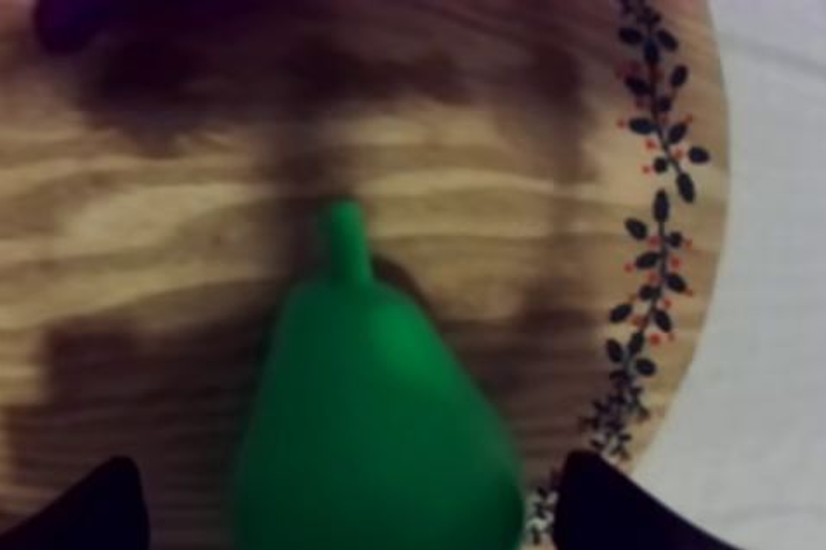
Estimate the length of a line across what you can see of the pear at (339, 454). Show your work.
Actual size ≈ 5.4 cm
Edge pixels: (233, 526), (464, 371)
Size in the image = √((464 - 233)² + (526 - 371)²) = 278 px
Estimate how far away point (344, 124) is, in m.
0.149
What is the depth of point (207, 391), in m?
0.156
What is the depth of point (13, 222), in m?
0.137
